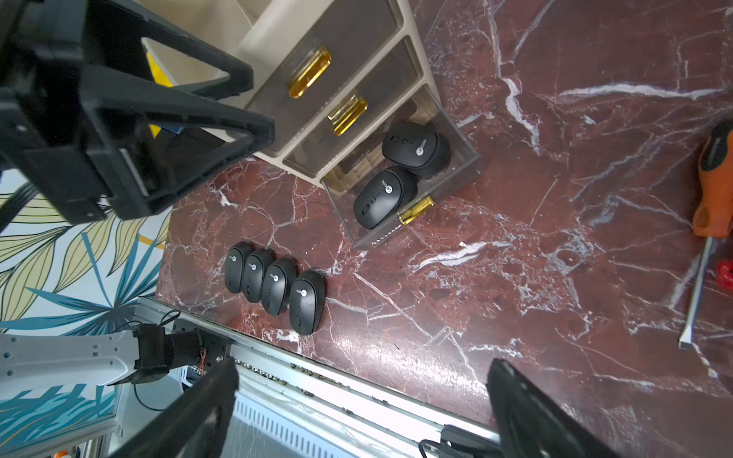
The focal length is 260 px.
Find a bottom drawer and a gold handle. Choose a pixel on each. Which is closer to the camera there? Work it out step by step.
Bottom drawer: pixel (347, 178), depth ≈ 44.9 cm
Gold handle: pixel (317, 64), depth ≈ 23.2 cm
Comparison: 23.2 < 44.9
Closer to the camera: gold handle
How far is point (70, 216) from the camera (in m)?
0.121
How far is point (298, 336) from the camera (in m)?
0.447
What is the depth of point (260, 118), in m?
0.148
